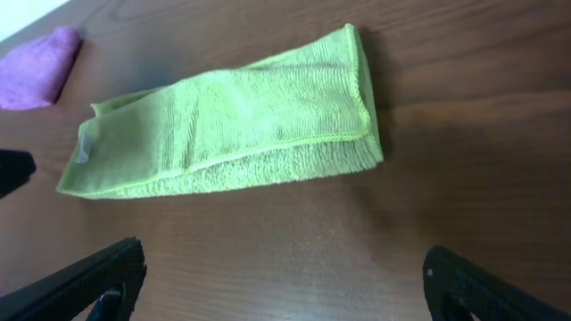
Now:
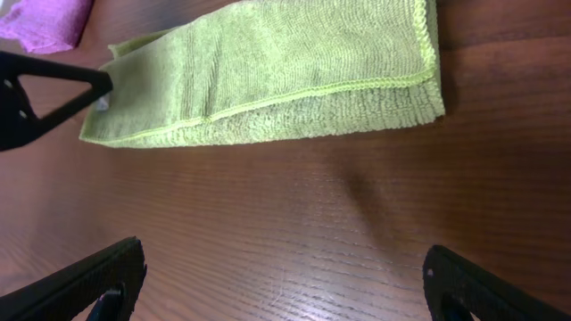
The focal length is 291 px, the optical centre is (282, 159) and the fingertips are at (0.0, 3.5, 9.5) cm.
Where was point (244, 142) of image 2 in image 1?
[221, 189]
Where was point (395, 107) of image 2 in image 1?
[344, 156]
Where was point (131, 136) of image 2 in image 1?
[112, 188]
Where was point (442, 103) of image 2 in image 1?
[380, 152]
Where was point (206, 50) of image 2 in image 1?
[185, 110]
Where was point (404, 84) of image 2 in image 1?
[350, 138]
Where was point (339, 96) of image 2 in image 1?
[300, 148]
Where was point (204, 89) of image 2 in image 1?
[184, 144]
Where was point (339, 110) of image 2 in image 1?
[300, 159]
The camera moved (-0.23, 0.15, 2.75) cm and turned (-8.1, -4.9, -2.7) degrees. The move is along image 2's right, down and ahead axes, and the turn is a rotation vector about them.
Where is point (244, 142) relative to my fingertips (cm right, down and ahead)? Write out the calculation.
Match in image 1: (221, 189)
Lens distortion: small
Corrected for the turn = (221, 189) rotated by (8.1, 4.9, 2.7) degrees = (246, 145)
Disparity in y = 145 - 142 = 3 px, too small to triangulate
Depth ~ 19.1 cm
Right of the camera = (x - centre x) * depth / focal length = (244 - 282) * 19.1 / 291 = -2.5 cm
Down from the camera = (y - centre y) * depth / focal length = (142 - 159) * 19.1 / 291 = -1.1 cm
From the fingertips = (right, down, depth) - fingertips = (-2.5, -1.1, 19.1) - (0.0, 3.5, 9.5) = (-2.5, -4.6, 9.6) cm
Would closing now pinch that exact spot? no
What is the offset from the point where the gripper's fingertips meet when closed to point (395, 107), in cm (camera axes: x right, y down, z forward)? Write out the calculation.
Match in image 1: (344, 156)
Lens distortion: small
Corrected for the turn = (344, 156) rotated by (8.1, 4.9, 2.7) degrees = (373, 118)
Disparity in x = 373 - 395 = -22 px
Pixels from centre = 373 - 282 = 91 px
Depth = (focal length * move right - pixels from centre * move ahead) / disparity = (291 * (-0.23) - 91 * 2.75) / (-22) = (-66.93 - 250.25) / (-22) = -317.18 / (-22) = 14.4 cm
Right of the camera = (x - centre x) * depth / focal length = (395 - 282) * 14.4 / 291 = 5.6 cm
Down from the camera = (y - centre y) * depth / focal length = (107 - 159) * 14.4 / 291 = -2.6 cm
From the fingertips = (right, down, depth) - fingertips = (5.6, -2.6, 14.4) - (0.0, 3.5, 9.5) = (5.6, -6.1, 4.9) cm
Would closing now pinch that exact spot? no
